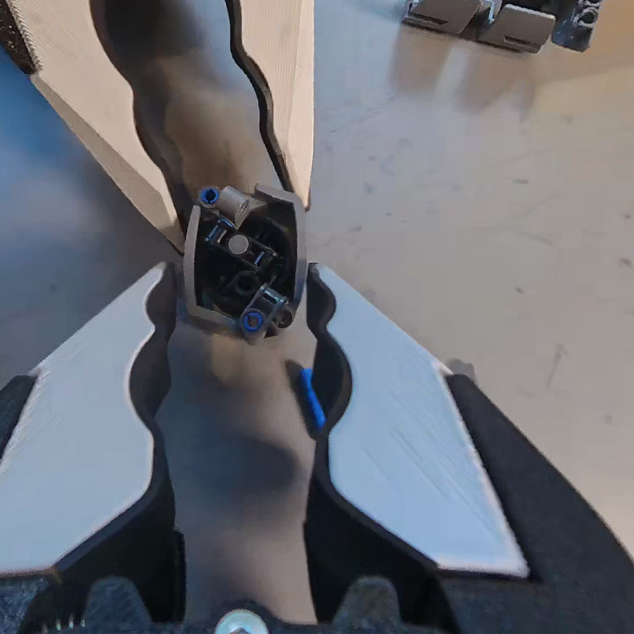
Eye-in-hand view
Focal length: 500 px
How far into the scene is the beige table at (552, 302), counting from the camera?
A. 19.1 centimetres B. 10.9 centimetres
A
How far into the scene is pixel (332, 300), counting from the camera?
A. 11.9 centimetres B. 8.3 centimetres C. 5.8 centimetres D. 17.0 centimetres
A
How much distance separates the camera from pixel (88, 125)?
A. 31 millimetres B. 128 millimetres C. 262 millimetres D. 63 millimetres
B
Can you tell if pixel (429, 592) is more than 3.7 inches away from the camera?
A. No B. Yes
A
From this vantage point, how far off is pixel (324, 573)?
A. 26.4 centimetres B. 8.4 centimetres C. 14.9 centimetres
C
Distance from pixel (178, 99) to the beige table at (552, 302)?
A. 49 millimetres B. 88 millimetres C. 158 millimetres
C
